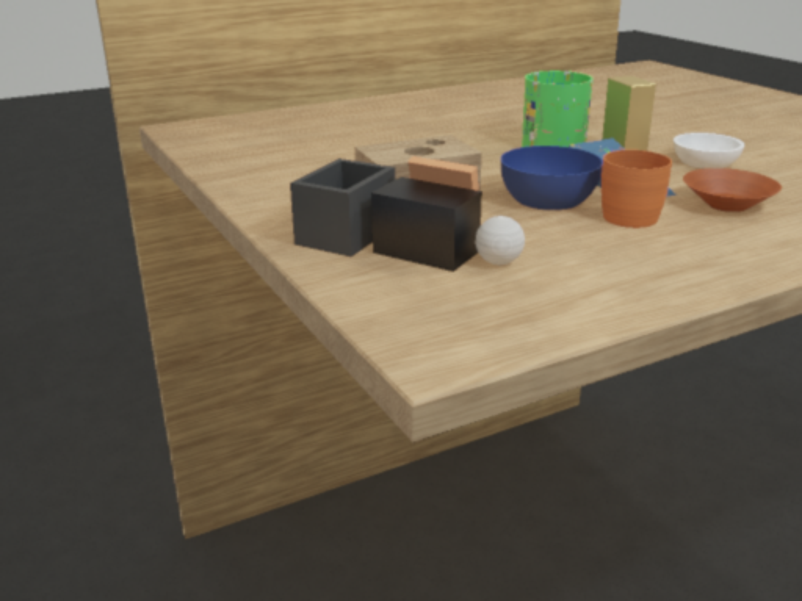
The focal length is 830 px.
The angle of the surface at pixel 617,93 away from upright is 0°.
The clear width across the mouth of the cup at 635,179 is 0.058 metres.
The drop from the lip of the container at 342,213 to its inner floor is 0.051 metres.
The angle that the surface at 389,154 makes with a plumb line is 90°.
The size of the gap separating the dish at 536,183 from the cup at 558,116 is 0.093 metres.
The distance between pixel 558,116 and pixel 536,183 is 0.191 metres.
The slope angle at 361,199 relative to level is 90°.
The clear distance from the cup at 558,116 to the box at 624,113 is 0.017 metres.
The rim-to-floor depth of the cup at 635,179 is 0.054 metres.
